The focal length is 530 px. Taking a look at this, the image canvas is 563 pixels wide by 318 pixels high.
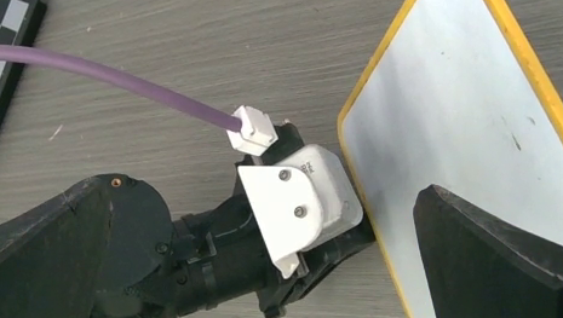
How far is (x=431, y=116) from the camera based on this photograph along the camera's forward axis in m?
0.28

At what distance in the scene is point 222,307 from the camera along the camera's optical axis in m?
0.46

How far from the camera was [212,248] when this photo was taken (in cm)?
31.3

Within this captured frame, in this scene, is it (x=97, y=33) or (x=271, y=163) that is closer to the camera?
(x=271, y=163)

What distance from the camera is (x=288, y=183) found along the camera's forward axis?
253 millimetres

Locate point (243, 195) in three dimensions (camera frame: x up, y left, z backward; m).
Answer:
(-0.022, 0.023, -0.329)

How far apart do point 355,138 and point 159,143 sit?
22.2cm

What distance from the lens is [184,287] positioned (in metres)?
0.31

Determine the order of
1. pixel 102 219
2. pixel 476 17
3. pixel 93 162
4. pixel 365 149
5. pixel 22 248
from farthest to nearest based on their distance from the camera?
pixel 93 162 → pixel 365 149 → pixel 476 17 → pixel 102 219 → pixel 22 248

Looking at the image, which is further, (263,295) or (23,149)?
(23,149)

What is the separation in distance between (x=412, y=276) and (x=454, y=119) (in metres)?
0.13

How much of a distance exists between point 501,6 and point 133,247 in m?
0.20

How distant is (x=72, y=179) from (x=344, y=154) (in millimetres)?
318

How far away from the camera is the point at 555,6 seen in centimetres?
37.2

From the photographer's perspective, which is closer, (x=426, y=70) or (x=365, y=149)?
(x=426, y=70)

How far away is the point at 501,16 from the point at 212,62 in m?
0.33

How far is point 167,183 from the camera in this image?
0.51m

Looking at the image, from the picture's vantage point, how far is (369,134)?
35.5 centimetres

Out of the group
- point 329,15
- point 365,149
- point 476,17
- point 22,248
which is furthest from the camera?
point 329,15

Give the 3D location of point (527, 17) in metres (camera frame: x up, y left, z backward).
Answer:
(0.104, -0.180, -0.380)

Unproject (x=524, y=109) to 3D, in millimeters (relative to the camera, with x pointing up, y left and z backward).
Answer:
(20, -98, -211)

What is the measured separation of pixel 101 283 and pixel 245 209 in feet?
0.32

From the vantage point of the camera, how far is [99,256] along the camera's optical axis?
143 mm
